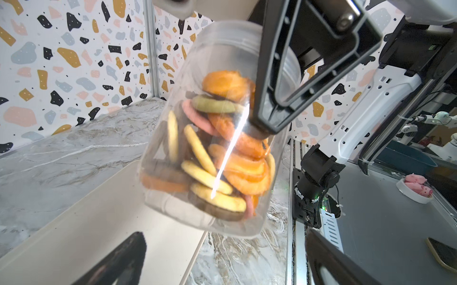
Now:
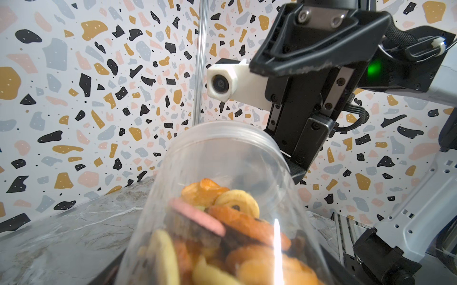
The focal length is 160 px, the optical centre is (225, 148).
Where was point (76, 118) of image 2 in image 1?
out of view
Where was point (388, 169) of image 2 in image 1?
[339, 97]
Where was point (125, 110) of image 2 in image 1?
[41, 18]
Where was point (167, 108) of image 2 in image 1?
[108, 23]
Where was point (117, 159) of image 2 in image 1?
[53, 92]
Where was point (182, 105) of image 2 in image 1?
[128, 20]
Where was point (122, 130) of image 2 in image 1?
[47, 50]
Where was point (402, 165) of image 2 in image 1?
[351, 92]
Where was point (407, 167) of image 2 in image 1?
[354, 93]
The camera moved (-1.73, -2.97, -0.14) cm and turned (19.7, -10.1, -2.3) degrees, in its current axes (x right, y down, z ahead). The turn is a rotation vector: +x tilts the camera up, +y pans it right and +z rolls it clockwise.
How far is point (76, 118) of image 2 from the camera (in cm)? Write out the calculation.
In image 1: out of view, so can't triangulate
Depth by eye ≈ 46.5 cm
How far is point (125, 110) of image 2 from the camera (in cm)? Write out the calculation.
In image 1: (41, 18)
Lens distortion: small, but non-square pixels can throw off triangulation
Depth by eye ≈ 57.1 cm
